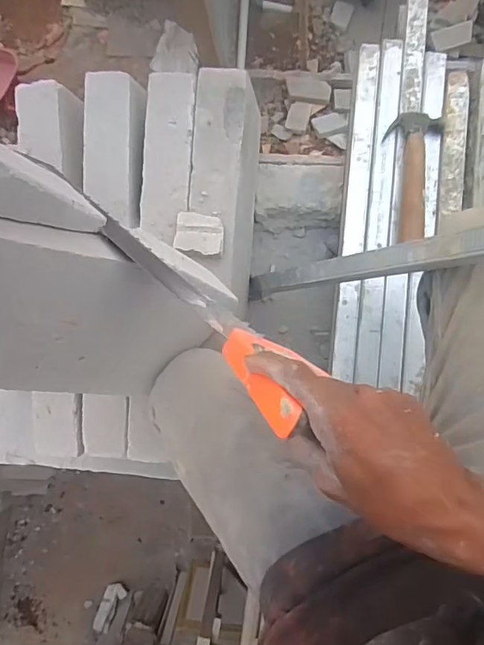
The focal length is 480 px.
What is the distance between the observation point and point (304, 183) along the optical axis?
2.994 feet

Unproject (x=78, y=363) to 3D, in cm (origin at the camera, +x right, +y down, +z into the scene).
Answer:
(-18.2, 4.6, 53.0)

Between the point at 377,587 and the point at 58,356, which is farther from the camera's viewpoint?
the point at 58,356

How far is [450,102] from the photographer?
0.812 meters

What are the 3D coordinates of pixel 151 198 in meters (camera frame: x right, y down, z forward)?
(-0.140, -0.193, 0.740)

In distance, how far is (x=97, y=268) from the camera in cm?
43.9

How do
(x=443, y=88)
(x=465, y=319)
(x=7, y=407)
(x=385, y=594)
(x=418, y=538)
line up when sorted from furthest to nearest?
(x=7, y=407) → (x=443, y=88) → (x=465, y=319) → (x=385, y=594) → (x=418, y=538)

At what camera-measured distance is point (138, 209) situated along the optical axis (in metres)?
0.743

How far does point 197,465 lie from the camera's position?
56.8cm

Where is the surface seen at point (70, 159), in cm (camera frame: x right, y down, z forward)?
(-27.9, -26.5, 77.4)

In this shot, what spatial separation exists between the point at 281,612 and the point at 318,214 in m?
0.674

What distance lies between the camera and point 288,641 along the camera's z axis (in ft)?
1.445

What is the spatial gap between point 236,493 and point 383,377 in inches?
14.27

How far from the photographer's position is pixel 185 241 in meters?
0.713

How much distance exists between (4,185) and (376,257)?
0.417 meters

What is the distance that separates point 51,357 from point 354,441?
0.345 metres

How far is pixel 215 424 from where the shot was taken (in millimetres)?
569

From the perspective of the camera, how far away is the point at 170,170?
0.733 m

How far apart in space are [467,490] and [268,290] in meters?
0.614

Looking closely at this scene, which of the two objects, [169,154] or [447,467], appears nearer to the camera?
[447,467]

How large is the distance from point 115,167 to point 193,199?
0.447 feet

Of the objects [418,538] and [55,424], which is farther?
[55,424]

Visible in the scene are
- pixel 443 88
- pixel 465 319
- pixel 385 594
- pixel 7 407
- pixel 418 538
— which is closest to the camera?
pixel 418 538
